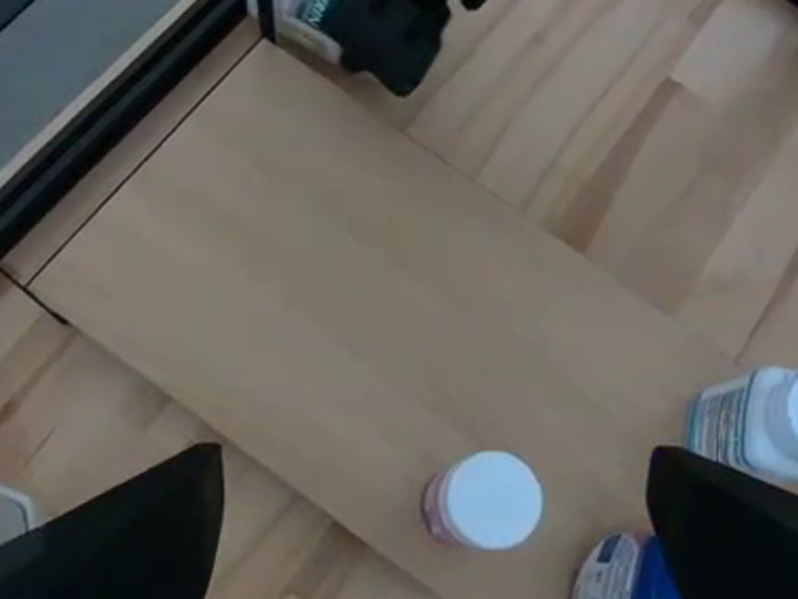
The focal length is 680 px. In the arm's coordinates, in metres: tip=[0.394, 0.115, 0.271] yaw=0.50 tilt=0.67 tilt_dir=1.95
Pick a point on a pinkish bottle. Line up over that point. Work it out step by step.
Pinkish bottle: pixel (486, 501)
Going straight down, the gripper lands at: (359, 554)
Offset right in the picture ≈ 0.044 m
Offset up in the picture ≈ 0.015 m
Picture right, in the arm's axes = (cos(yaw), sin(yaw)) = (cos(0.50), sin(0.50)) = (0.878, 0.479)
Picture up, in the arm's axes = (-sin(yaw), cos(yaw)) = (-0.479, 0.878)
Move = offset right * picture right + offset up * picture up = 0.044 * (0.878, 0.479) + 0.015 * (-0.479, 0.878) = (0.031, 0.034) m
Goal = tip + move = (0.394, 0.115) + (0.031, 0.034) = (0.425, 0.149) m
Distance to move = sqrt(0.031^2 + 0.034^2) = 0.046 m
Lined up to begin with (within 0.02 m)? 0.046 >= 0.02, so no
